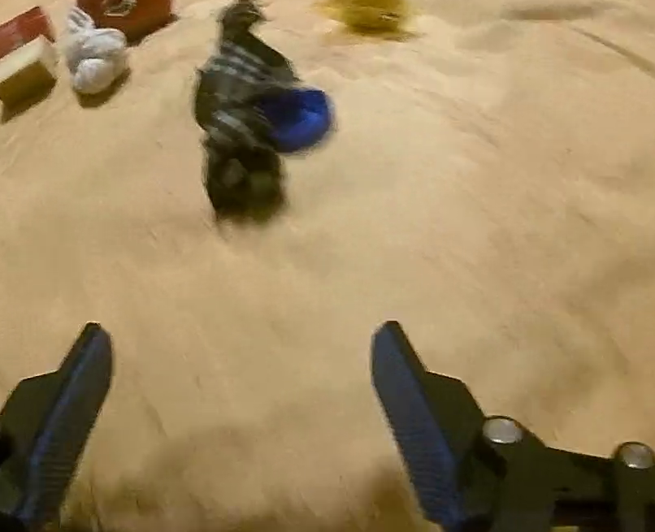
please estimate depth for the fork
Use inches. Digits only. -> No fork in this image.
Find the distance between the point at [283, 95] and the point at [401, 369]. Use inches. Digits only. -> 7.1
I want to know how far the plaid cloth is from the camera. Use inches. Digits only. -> 9.2
